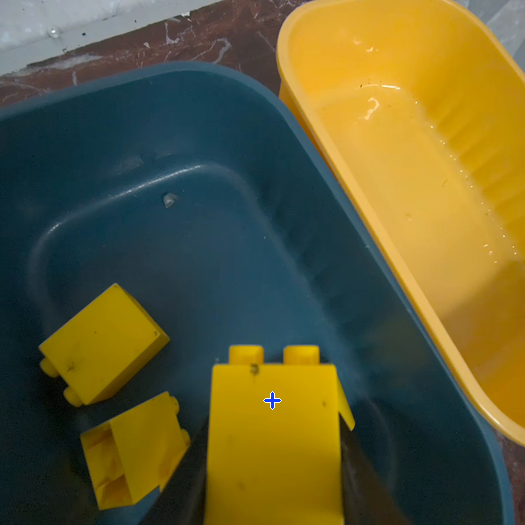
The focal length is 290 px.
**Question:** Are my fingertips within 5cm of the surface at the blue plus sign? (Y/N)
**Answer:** Y

